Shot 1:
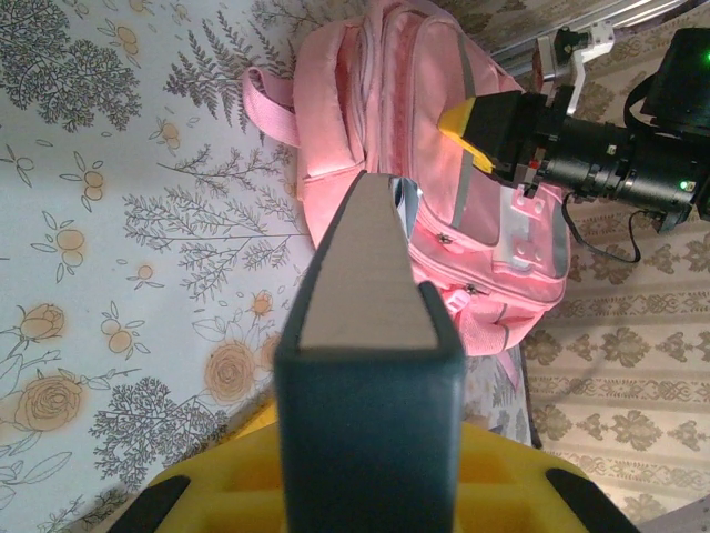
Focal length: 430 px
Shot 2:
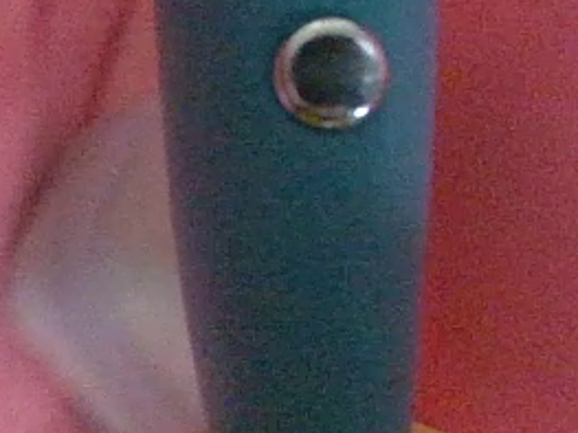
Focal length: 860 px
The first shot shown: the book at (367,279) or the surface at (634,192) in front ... the book at (367,279)
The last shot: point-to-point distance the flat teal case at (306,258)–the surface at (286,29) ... 1.4 centimeters
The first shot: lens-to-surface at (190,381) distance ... 27.2 centimeters
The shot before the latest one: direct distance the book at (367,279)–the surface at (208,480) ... 3.7 centimeters
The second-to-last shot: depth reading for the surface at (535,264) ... 46.5 centimeters
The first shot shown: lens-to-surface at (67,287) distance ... 22.4 centimeters
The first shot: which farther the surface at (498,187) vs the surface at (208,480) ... the surface at (498,187)
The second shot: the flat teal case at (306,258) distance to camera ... 5.4 centimeters
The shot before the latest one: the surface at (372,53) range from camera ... 34.4 centimeters
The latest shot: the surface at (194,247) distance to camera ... 5.8 centimeters
